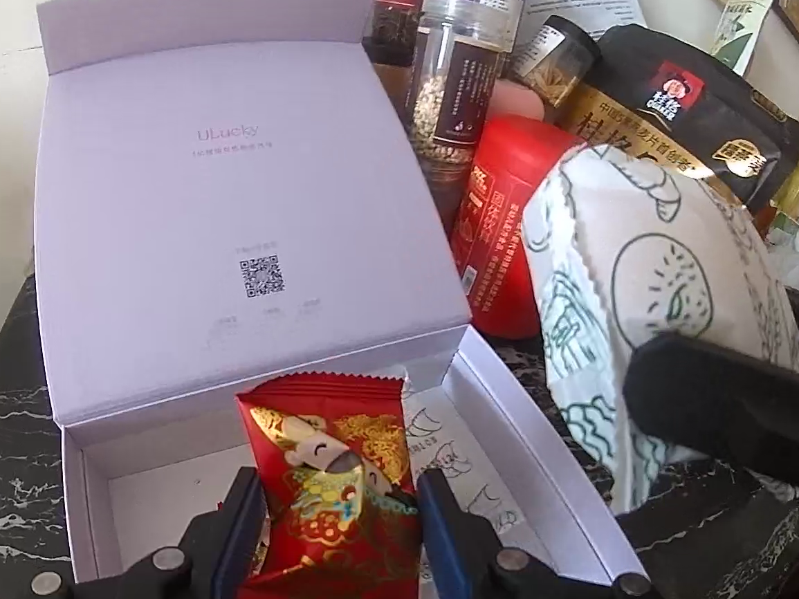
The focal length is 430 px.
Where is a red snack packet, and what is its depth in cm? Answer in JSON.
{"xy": [337, 577], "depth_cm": 9.0}
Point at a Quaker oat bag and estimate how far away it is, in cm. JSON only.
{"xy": [660, 99], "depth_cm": 21.4}
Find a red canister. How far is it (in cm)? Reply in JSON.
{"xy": [518, 149], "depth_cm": 22.0}
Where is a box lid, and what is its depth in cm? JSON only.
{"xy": [237, 215], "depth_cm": 20.0}
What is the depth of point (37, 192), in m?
0.169
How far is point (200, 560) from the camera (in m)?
0.075
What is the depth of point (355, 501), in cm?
9.8
